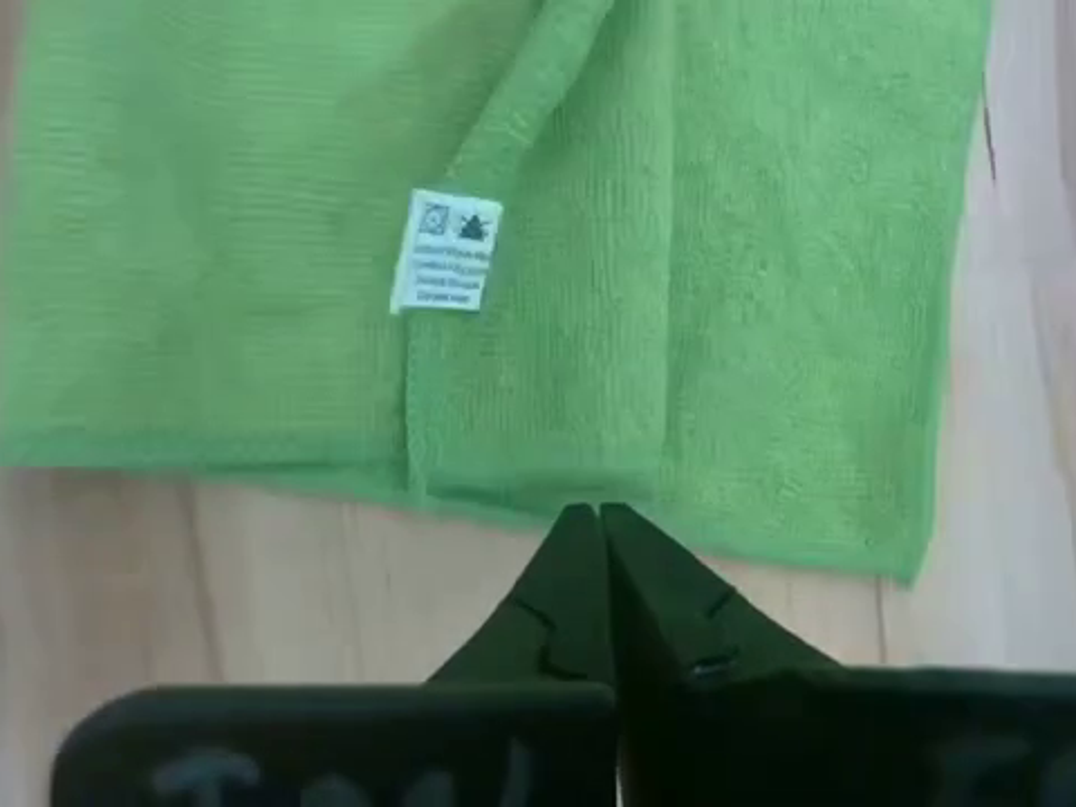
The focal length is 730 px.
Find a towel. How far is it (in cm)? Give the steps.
Position in the image: (711, 144)
Edges: (5, 183), (947, 290)
Span in pixels = sqrt((947 - 5)**2 + (290 - 183)**2) = 948 px
Real span ~ 19.7 cm
Depth = focal length * real span / span in pixels = 730 * 19.7 / 948 = 15.2 cm
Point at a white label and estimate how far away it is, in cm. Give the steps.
Position in the image: (453, 223)
Edges: (435, 307), (458, 195)
Span in pixels = sqrt((458 - 435)**2 + (307 - 195)**2) = 114 px
Real span ~ 2.2 cm
Depth = focal length * real span / span in pixels = 730 * 2.2 / 114 = 14.1 cm
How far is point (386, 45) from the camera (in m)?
0.140
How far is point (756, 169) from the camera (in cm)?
15.9
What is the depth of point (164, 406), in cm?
13.0
